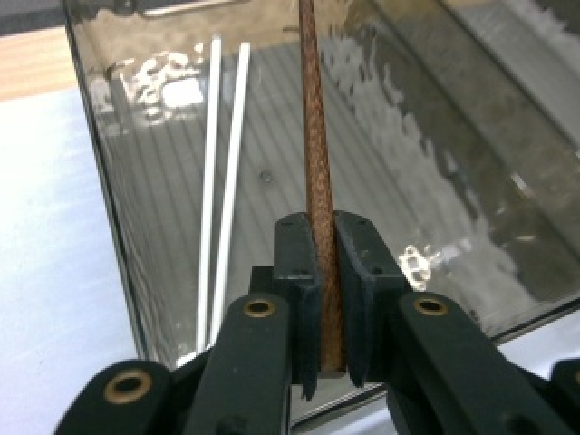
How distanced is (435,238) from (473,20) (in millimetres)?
216

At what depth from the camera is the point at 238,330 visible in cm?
6.5

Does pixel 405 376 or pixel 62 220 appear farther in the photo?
pixel 62 220

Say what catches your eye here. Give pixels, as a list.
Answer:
- brown chopstick (314, 136)

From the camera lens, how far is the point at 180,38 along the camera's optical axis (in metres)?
0.281

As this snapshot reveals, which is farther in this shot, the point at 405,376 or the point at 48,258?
the point at 48,258

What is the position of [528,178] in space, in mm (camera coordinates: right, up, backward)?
(151, 25, -248)

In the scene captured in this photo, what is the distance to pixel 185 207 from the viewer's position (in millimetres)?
225

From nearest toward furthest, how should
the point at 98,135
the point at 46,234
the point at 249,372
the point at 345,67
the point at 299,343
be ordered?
the point at 249,372 < the point at 299,343 < the point at 98,135 < the point at 46,234 < the point at 345,67

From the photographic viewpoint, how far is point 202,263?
0.206m

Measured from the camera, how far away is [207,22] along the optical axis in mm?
279

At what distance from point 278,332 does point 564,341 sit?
0.208 metres

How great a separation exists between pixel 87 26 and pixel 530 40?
333 mm

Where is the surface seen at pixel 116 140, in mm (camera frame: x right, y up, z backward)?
(-101, 45, -227)

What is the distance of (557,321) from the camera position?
0.210 m

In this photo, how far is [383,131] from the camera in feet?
0.847

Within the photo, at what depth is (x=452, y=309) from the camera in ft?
0.228

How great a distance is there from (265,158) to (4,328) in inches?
6.44
